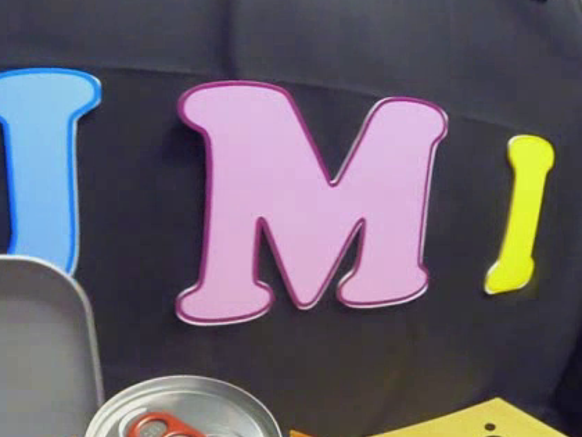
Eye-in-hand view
**Question:** Estimate, in the real 3D scene, the distance from the spot at (281, 262) to the spot at (337, 33). Measure in centimeters. Number only.
**Answer:** 32.4

**Question:** From the spot at (183, 264), how far is the spot at (475, 375) (centimeters)? Number only.
**Answer:** 61.3

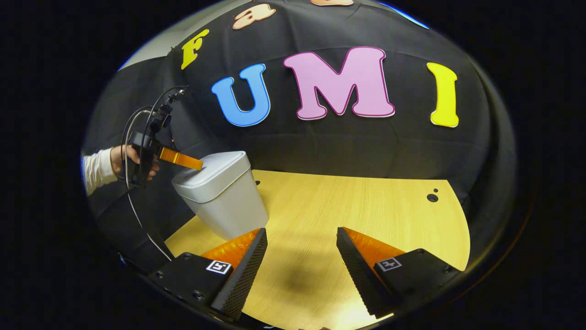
**Question:** Estimate, in the real 3D scene, the distance from the spot at (240, 127) to the spot at (381, 248). Measure in centimeters. Number only.
**Answer:** 73.3

**Question:** From the spot at (394, 229), how far is the spot at (267, 77) (centimeters)? Number only.
**Answer:** 75.2

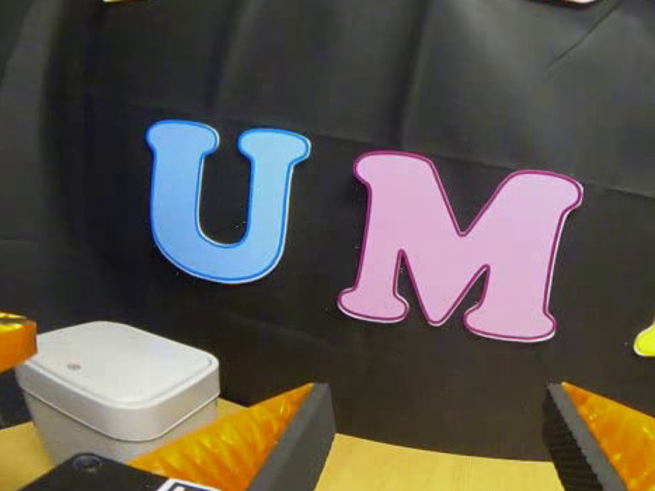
**Question:** Estimate, in the real 3D scene, the distance from the spot at (91, 101) to the spot at (122, 42). Measure in centimeters. Number only.
**Answer:** 15.8

**Question:** From the spot at (340, 176), how far is the spot at (285, 61) (centimeters)? Number only.
**Answer:** 25.8

